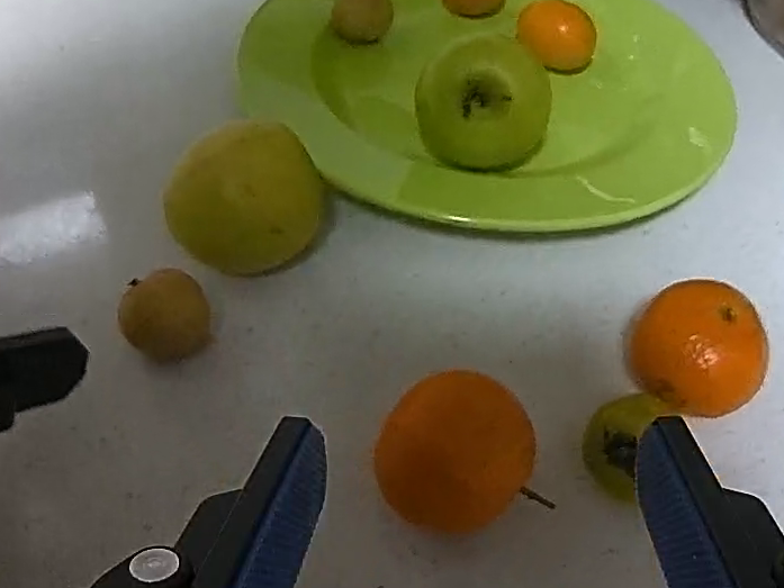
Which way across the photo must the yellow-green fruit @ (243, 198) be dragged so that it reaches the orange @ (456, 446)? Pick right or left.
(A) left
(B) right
B
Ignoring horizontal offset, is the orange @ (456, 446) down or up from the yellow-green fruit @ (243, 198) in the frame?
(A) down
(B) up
A
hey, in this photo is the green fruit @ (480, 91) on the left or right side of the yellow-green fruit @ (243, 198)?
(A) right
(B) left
A
